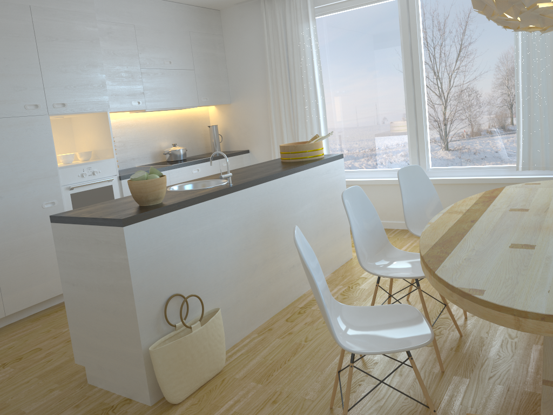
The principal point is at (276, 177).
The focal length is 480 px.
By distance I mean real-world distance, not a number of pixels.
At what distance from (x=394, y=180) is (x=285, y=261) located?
2078mm

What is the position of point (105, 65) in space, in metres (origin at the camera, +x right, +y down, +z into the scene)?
(-1.62, -1.06, 4.53)

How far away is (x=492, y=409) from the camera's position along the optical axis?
2061 millimetres

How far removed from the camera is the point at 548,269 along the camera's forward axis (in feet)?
5.38

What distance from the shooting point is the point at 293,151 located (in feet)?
13.0

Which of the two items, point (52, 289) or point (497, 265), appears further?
point (52, 289)

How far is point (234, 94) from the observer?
603 cm

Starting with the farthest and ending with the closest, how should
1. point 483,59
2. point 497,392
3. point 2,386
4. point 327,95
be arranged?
point 327,95, point 483,59, point 2,386, point 497,392

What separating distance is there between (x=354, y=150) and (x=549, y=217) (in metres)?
3.15

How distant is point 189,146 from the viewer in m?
6.01

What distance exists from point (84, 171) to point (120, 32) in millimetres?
1484

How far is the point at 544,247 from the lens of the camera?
1.87 metres

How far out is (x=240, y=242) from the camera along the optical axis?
117 inches

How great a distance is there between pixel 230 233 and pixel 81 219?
0.86 meters

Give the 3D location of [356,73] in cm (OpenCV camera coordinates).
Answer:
(87, -113, 519)

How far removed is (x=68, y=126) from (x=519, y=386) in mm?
4214

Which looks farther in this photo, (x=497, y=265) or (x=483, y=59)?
(x=483, y=59)

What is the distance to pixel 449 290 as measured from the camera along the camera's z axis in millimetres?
1626

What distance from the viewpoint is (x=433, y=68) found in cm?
474

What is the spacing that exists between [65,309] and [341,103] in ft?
11.2

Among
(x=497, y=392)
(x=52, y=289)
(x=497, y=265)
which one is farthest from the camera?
(x=52, y=289)

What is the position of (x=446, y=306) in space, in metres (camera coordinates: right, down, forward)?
(0.96, 0.73, 2.68)

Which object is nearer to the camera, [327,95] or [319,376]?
[319,376]
